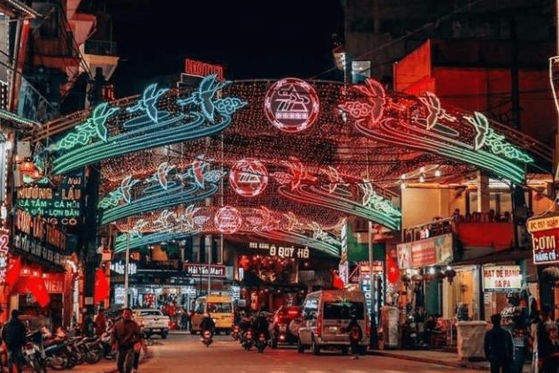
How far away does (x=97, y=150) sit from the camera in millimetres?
35195

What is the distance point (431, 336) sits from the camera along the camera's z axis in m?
45.7

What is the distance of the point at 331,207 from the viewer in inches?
1982

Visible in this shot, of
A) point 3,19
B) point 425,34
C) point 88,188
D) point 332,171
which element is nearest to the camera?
point 3,19

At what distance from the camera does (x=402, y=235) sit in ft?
170

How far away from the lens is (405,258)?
49.8 m

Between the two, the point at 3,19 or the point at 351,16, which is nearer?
the point at 3,19

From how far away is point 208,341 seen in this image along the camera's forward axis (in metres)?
51.4

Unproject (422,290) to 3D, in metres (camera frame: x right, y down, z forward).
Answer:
(7.02, 5.10, 51.59)

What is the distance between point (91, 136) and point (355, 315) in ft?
42.6

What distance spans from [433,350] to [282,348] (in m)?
8.71

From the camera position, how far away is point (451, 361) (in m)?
35.1

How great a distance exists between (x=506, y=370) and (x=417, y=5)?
55.7 m

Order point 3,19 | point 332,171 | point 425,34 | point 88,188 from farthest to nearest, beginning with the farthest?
point 425,34
point 332,171
point 88,188
point 3,19

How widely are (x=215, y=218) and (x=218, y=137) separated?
15293 millimetres

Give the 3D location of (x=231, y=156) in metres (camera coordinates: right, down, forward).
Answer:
(-2.17, -1.33, 47.23)

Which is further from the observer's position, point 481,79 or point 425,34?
point 425,34

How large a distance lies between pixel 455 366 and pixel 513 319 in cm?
574

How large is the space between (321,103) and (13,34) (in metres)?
10.2

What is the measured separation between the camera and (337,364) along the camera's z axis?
1355 inches

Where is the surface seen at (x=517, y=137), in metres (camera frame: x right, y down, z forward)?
(8.66, -1.78, 38.21)

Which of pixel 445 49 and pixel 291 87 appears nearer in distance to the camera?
pixel 291 87

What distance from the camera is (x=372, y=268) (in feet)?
169
